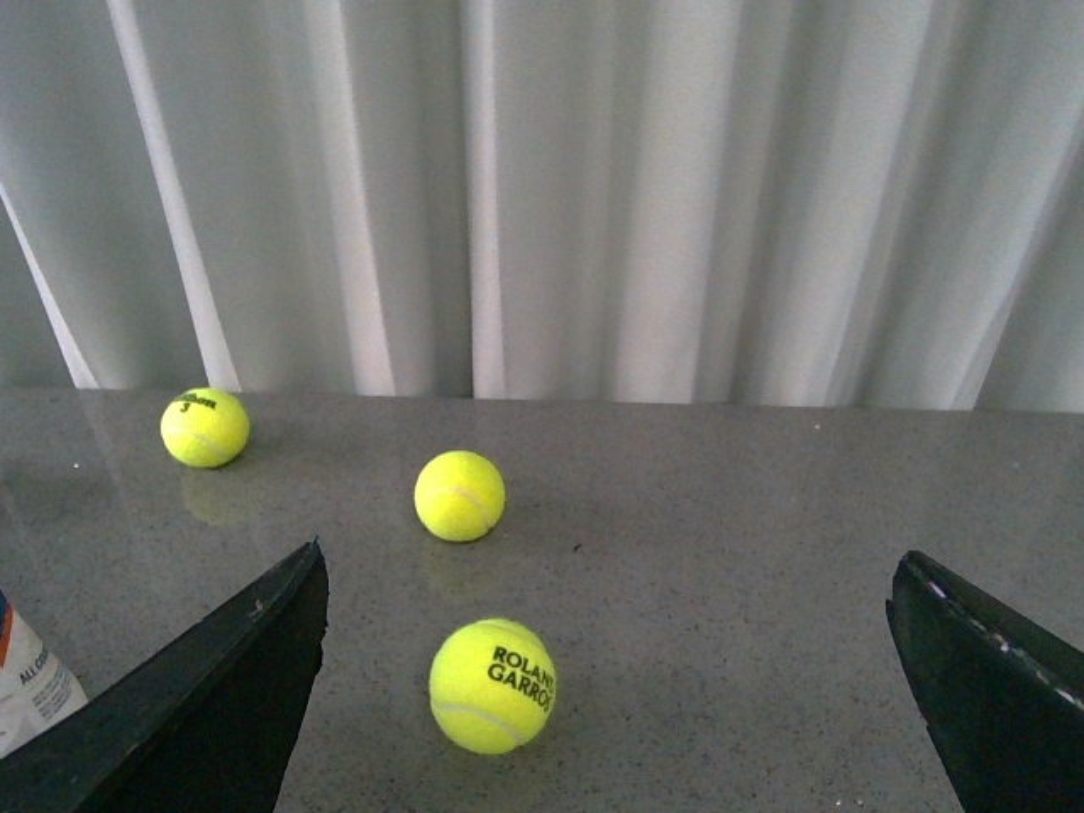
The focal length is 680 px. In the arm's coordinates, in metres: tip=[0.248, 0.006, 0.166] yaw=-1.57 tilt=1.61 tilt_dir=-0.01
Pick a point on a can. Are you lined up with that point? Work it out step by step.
Can: at (26, 680)
Going straight down, the gripper lands: below the picture
Offset right in the picture ~ -0.249 m
Offset up in the picture ~ 0.138 m
Picture right, in the arm's axes = (cos(yaw), sin(yaw)) = (cos(-1.57), sin(-1.57)) = (0.001, -1.000)
Picture up, in the arm's axes = (-sin(yaw), cos(yaw)) = (1.000, 0.001)
Move = offset right * picture right + offset up * picture up = -0.249 * (0.001, -1.000) + 0.138 * (1.000, 0.001) = (0.138, 0.249) m
Goal = tip + move = (0.248, 0.006) + (0.138, 0.249) = (0.386, 0.255) m
Distance to move = sqrt(0.138**2 + 0.249**2) = 0.285 m
Lined up (within 0.02 m)? 0.285 >= 0.02, so no
